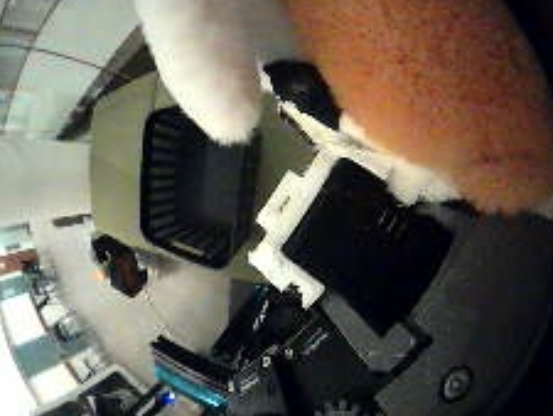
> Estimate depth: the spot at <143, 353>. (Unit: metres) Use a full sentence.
The spot at <143, 353> sits 1.54 m from the camera.
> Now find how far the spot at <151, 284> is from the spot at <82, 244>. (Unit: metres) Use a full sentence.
The spot at <82, 244> and the spot at <151, 284> are 1.61 m apart.
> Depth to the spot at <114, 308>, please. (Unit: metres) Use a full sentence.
The spot at <114, 308> has a depth from the camera of 1.56 m.
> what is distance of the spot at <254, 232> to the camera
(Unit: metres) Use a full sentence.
Along the camera's viewing axis, the spot at <254, 232> is 0.52 m out.
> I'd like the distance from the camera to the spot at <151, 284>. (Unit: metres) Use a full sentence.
From where the picture was taken, the spot at <151, 284> is about 1.28 m away.
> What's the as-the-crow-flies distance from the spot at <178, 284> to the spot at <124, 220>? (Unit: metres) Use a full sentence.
The segment joining the spot at <178, 284> and the spot at <124, 220> has a length of 0.77 m.
